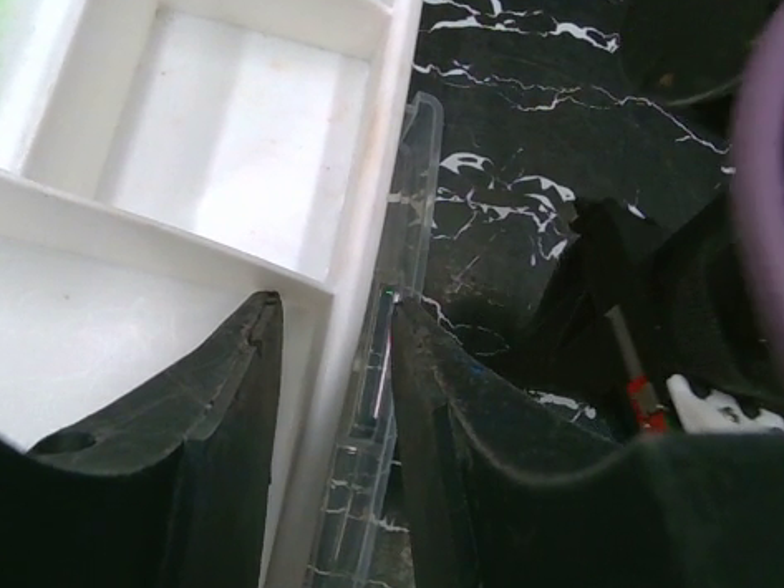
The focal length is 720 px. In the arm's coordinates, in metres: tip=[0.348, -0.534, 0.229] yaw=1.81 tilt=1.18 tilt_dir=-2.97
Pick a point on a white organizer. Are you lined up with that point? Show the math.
White organizer: at (179, 42)
Where the gripper would land if lowered vertically: (333, 308)
Offset right in the picture ≈ -0.039 m
Offset up in the picture ≈ 0.078 m
Picture right, in the arm's axes = (cos(yaw), sin(yaw)) = (cos(1.81), sin(1.81)) = (-0.237, 0.972)
Picture up, in the arm's axes = (-sin(yaw), cos(yaw)) = (-0.972, -0.237)
Move = offset right · picture right + offset up · picture up = -0.039 · (-0.237, 0.972) + 0.078 · (-0.972, -0.237) = (-0.067, -0.056) m
New position = tip + move = (0.348, -0.534) + (-0.067, -0.056) = (0.281, -0.590) m
Length of the move = √((-0.067)² + (-0.056)²) = 0.087 m
Lined up (within 0.02 m)? 0.087 ≥ 0.02, so no
